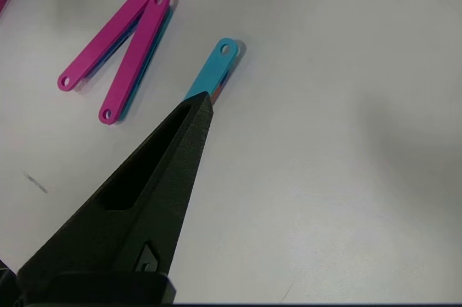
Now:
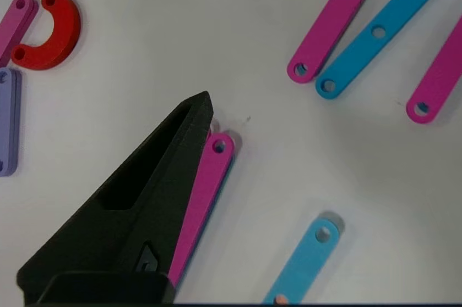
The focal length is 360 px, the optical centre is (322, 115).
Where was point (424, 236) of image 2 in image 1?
[303, 49]
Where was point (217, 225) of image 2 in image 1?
[157, 61]
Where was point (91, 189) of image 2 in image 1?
[74, 48]
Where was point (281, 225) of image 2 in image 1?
[201, 55]
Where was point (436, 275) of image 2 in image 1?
[310, 76]
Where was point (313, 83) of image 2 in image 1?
out of view
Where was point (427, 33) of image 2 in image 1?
out of view
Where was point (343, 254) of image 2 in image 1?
[244, 69]
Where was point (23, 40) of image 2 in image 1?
out of view
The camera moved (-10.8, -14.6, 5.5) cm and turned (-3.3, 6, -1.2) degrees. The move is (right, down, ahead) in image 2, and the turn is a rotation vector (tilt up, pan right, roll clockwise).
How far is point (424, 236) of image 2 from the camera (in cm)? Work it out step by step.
Same point in image 1: (303, 49)
Lens distortion: small
With the camera's turn undone = (303, 49) rotated by (3.3, -6, 1.2) degrees = (266, 26)
Disparity in y = 26 - 236 = -210 px
Pixels from centre = 26 - 115 = -89 px
Depth = (focal length * move down - pixels from centre * move ahead) / disparity = (360 * (-14.6) - (-89) * 5.5) / (-210) = (-5256 - (-489.5)) / (-210) = -4766.5 / (-210) = 22.7 cm
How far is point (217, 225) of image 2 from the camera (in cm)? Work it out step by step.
Same point in image 1: (157, 61)
Lens distortion: small
With the camera's turn undone = (157, 61) rotated by (3.3, -6, 1.2) degrees = (108, 32)
Disparity in y = 32 - 225 = -193 px
Pixels from centre = 32 - 115 = -83 px
Depth = (focal length * move down - pixels from centre * move ahead) / disparity = (360 * (-14.6) - (-83) * 5.5) / (-193) = (-5256 - (-456.5)) / (-193) = -4799.5 / (-193) = 24.9 cm
